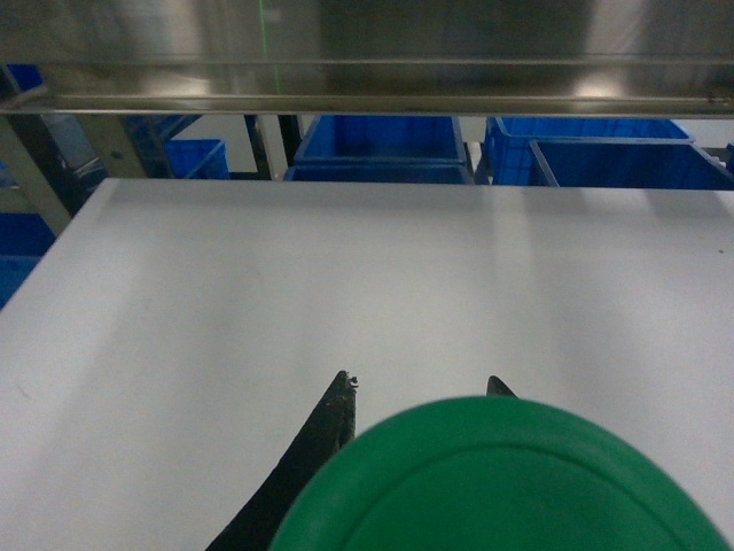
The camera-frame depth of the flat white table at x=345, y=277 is 0.34 m.
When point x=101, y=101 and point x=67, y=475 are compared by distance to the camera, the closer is point x=67, y=475.
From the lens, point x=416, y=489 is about 0.06 m away.
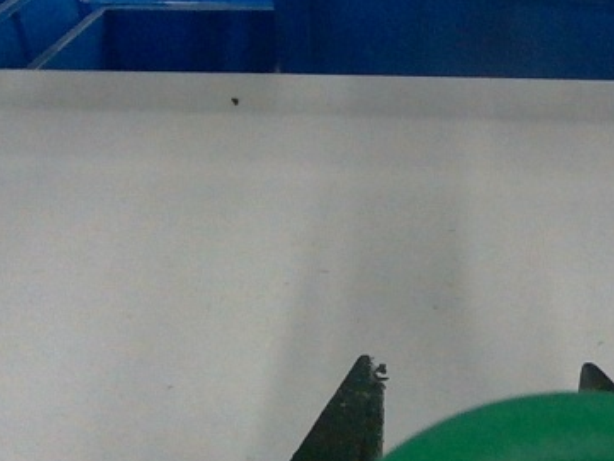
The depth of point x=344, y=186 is 0.32 m.
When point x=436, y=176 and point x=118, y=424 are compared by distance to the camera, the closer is point x=118, y=424.
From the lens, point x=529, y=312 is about 0.26 m away.
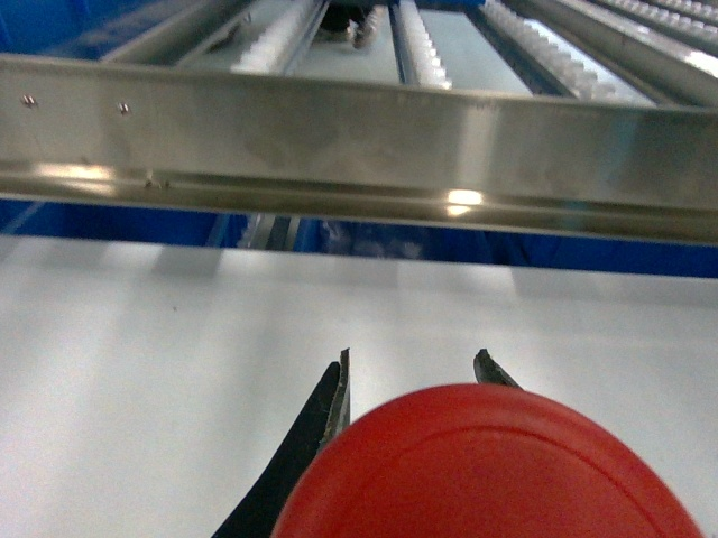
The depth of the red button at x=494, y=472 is 0.07 m.
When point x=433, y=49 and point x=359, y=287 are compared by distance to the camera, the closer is point x=359, y=287.
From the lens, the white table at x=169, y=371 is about 0.33 m away.
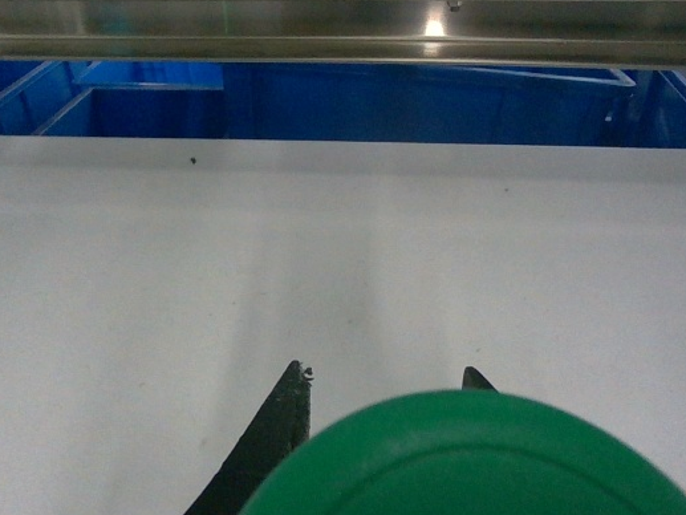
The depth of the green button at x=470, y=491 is 0.06 m.
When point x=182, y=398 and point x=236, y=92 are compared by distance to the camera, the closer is point x=182, y=398.
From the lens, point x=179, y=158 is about 0.37 m away.
